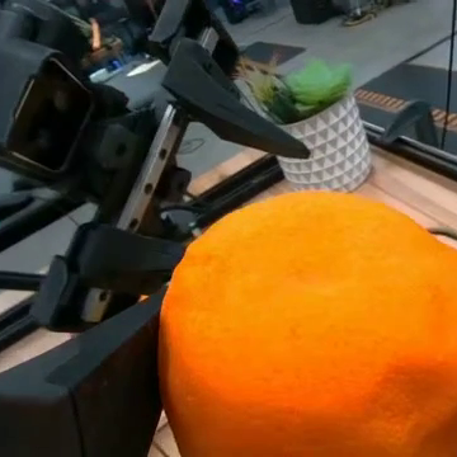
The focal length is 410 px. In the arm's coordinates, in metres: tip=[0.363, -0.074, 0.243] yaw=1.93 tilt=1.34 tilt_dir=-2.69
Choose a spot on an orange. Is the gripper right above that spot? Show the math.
Orange: pixel (324, 325)
Spot straight below the gripper: (319, 300)
Gap right in the image: about 0.006 m
Gap up in the image: about -0.030 m
Image right, in the arm's axes = (cos(yaw), sin(yaw)) = (cos(1.93), sin(1.93)) = (-0.352, 0.936)
Image up, in the arm's axes = (-sin(yaw), cos(yaw)) = (-0.936, -0.352)
Move = gap right * image right + gap up * image up = 0.006 * (-0.352, 0.936) + (-0.030) * (-0.936, -0.352) = (0.026, 0.016) m
New position = tip + move = (0.363, -0.074) + (0.026, 0.016) = (0.389, -0.058) m
Distance to move = sqrt(0.026^2 + 0.016^2) = 0.031 m
Lined up (within 0.02 m)? 0.031 >= 0.02, so no
